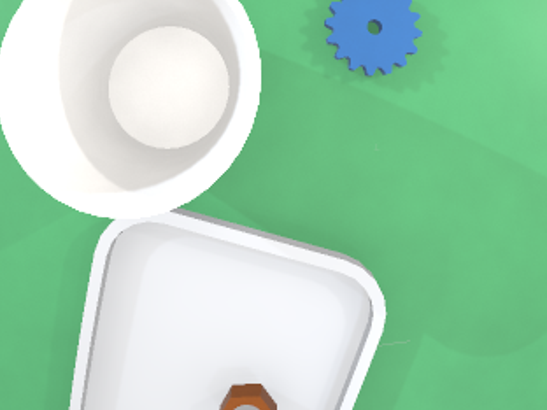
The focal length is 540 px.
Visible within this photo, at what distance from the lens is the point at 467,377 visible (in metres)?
0.269

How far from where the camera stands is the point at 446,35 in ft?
0.779

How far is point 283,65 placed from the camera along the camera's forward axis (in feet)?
0.790

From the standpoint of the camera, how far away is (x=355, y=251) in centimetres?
25.6

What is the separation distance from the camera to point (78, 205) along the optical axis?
17.0 centimetres

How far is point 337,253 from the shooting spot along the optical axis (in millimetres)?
254

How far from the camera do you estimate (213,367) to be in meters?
0.265
